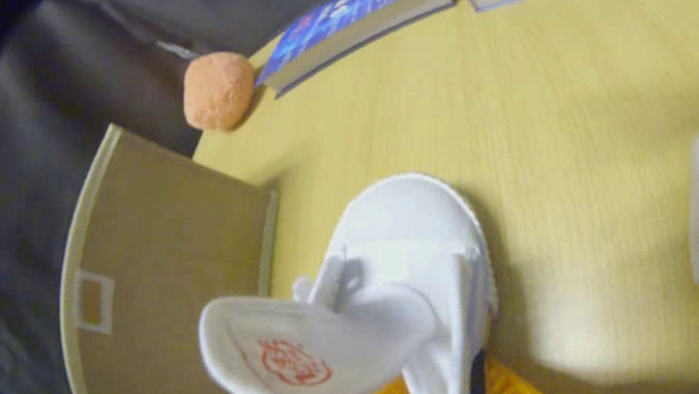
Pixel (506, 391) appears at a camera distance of 9.5 centimetres.
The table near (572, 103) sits 16.5 centimetres from the camera.
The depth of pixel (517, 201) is 16.7 centimetres.
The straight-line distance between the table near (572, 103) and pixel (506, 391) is 18.3 centimetres.
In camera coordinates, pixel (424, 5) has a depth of 29.7 centimetres.
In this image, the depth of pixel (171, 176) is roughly 25.1 centimetres.
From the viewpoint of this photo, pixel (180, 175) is 25.8 centimetres away.
